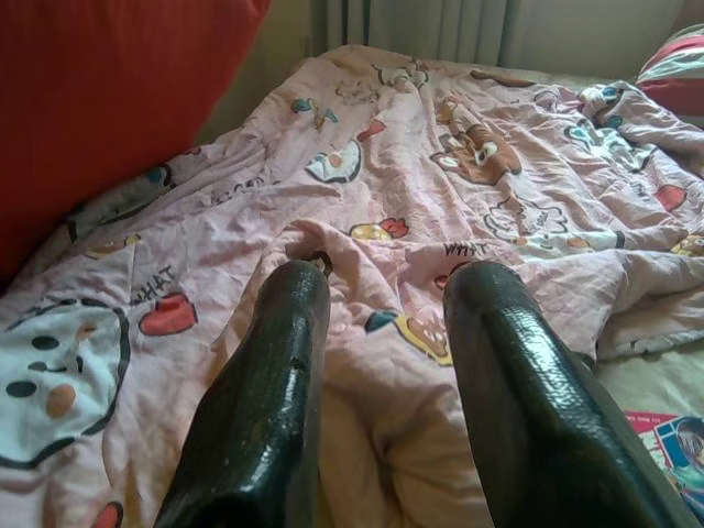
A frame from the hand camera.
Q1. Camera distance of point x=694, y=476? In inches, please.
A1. 15.8 inches from the camera.

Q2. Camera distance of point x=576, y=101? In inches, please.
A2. 40.4 inches from the camera.

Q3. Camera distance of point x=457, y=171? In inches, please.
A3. 33.2 inches from the camera.

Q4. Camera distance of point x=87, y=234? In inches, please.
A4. 27.3 inches from the camera.

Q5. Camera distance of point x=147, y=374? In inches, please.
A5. 18.9 inches from the camera.

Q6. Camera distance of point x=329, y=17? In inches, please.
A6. 56.2 inches from the camera.

